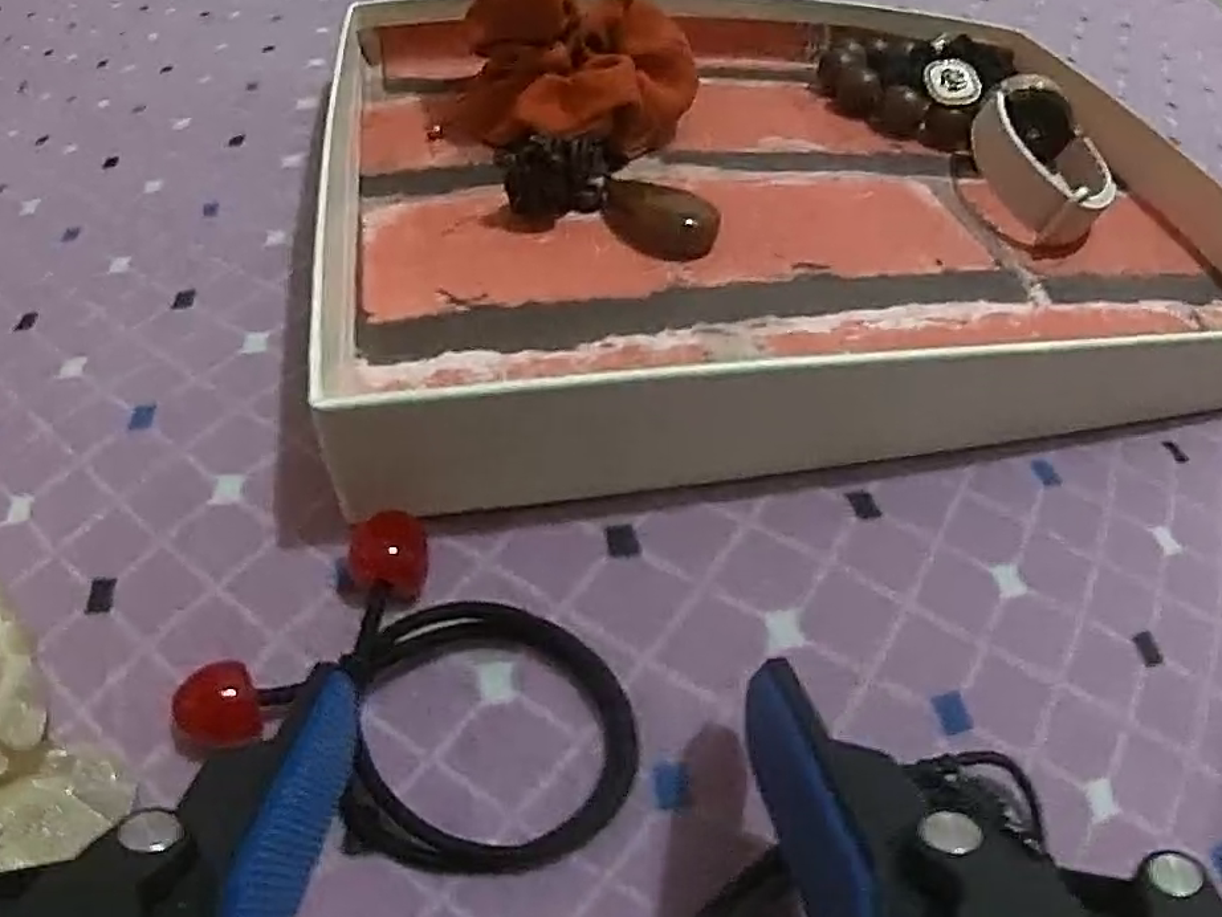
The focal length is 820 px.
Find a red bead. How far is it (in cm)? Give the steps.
Position in the image: (385, 553)
Edges: (348, 545), (428, 559)
Apparent size = sqrt((428 - 348)**2 + (559 - 545)**2) = 81 px
Physical size ~ 1.5 cm
Depth = focal length * physical size / apparent size = 820 * 1.5 / 81 = 15.2 cm
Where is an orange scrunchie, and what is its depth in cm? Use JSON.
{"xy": [612, 69], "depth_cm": 23.2}
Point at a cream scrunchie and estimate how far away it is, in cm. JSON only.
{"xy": [47, 799], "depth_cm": 10.6}
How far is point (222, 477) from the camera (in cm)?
16.9
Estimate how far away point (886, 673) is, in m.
0.138
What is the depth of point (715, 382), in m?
0.144
